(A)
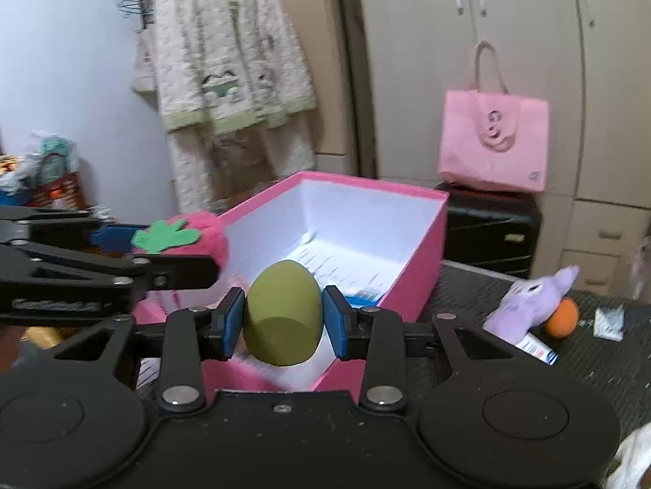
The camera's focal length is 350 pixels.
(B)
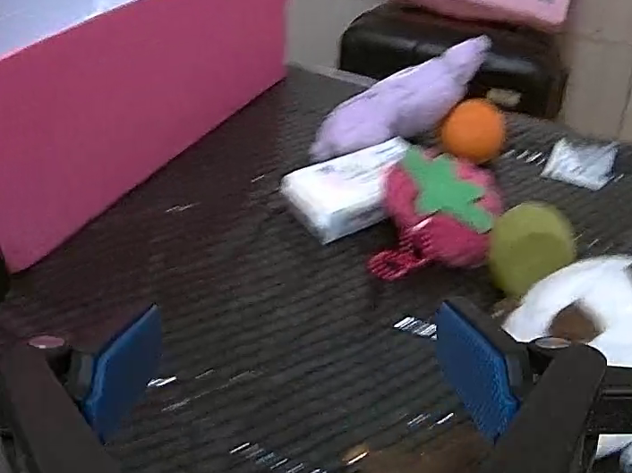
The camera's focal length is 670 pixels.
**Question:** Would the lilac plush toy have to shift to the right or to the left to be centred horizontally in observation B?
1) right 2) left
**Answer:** 2)

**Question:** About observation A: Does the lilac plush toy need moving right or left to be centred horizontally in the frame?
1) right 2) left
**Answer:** 2)

